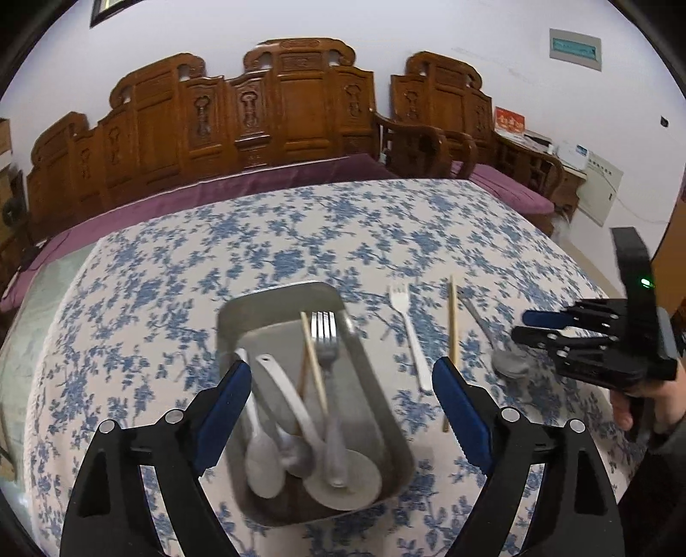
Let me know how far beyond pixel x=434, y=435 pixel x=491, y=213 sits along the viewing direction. 33.4 centimetres
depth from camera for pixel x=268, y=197 54.3 centimetres
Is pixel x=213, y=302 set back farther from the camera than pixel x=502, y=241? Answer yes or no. no
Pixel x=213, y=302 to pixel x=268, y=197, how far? 32.0 centimetres
